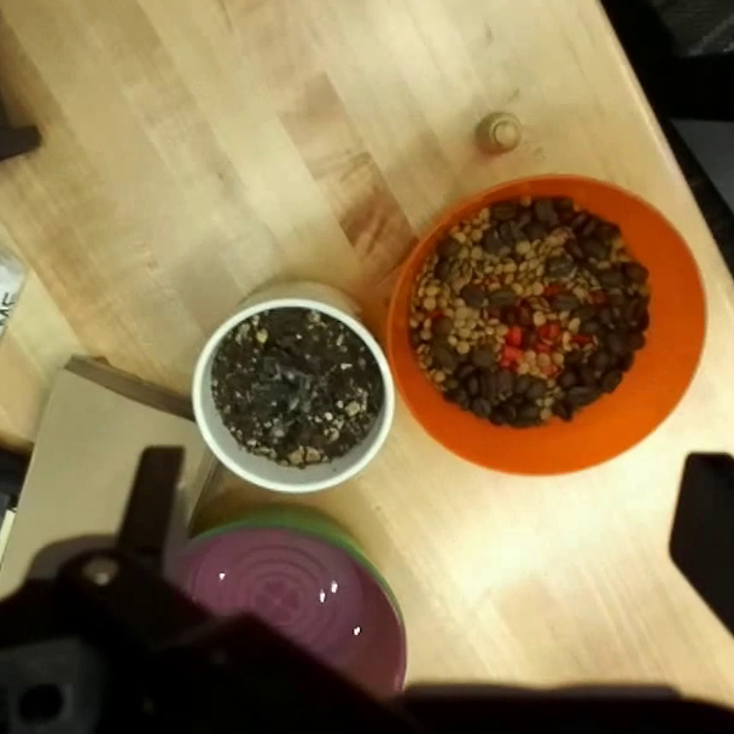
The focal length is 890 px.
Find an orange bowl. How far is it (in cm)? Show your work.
Position in the image: (555, 448)
Edges: (392, 366), (702, 283)
Span in the image = sqrt((702 - 392)^2 + (366 - 283)^2) = 321 px
Real span: about 12.7 cm
Distance = focal length * real span / span in the image = 890 * 12.7 / 321 = 35.2 cm
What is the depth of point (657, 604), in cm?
42.2
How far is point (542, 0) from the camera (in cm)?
35.1
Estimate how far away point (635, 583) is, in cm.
42.0
